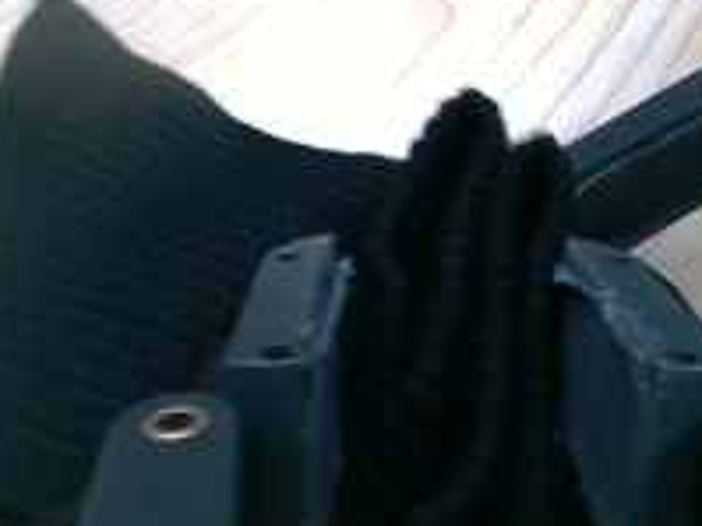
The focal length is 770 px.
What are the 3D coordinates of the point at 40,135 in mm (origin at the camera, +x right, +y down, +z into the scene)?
(-64, -26, 159)

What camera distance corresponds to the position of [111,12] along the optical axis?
0.192m

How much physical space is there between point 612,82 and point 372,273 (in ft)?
0.330

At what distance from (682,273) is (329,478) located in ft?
0.315

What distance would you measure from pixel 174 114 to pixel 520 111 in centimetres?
7.6

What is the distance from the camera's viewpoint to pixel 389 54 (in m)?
0.181

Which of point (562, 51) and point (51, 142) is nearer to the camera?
point (51, 142)

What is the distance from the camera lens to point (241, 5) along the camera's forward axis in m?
0.192

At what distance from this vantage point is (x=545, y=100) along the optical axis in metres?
0.173

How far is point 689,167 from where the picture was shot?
0.410 feet

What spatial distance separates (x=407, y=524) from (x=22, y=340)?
0.070 m

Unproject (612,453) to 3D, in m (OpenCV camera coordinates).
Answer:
(0.027, 0.020, 0.079)

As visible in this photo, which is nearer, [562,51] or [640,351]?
[640,351]

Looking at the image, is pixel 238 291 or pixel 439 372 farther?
pixel 238 291

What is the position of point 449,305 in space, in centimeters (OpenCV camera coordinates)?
(1.3, 0.5, 9.9)

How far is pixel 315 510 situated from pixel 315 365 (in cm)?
1.4

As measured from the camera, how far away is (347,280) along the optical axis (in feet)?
0.329

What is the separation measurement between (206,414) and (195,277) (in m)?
0.063

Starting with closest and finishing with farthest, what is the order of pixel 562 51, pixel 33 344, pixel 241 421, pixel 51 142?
pixel 241 421 → pixel 33 344 → pixel 51 142 → pixel 562 51

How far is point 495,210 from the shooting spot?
103 mm

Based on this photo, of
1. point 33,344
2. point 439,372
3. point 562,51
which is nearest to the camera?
point 439,372

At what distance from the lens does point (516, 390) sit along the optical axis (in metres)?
0.095

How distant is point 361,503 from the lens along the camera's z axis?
93 millimetres
